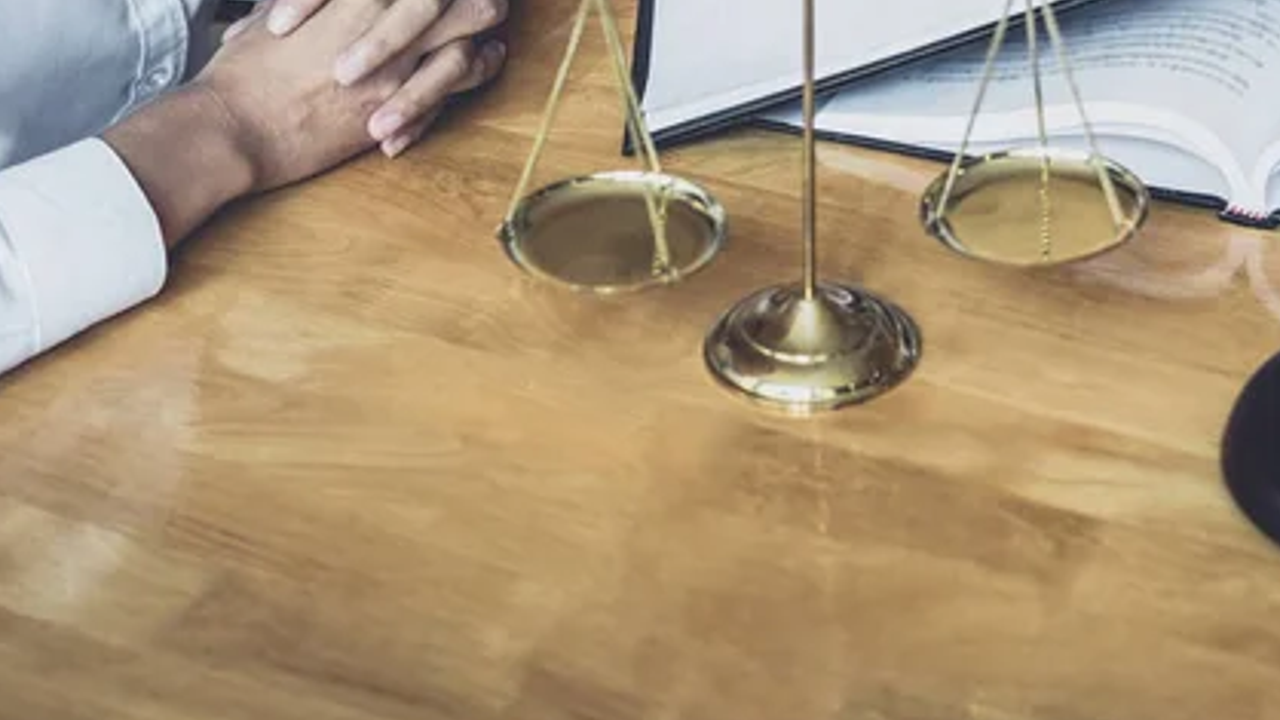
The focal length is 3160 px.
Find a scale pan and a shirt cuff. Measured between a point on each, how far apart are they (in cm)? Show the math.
Scale pan: at (1036, 206), depth ≈ 115.9 cm
Shirt cuff: at (78, 237), depth ≈ 116.6 cm
Gap across the image ≈ 35.3 cm
Depth gap = 116.6 − 115.9 = 0.7 cm
Total distance = √(gap across the image² + depth gap²) = √(35.3² + 0.7²) = 35.3 cm
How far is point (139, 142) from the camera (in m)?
1.232
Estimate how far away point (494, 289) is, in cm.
119.1
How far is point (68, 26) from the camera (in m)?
1.422
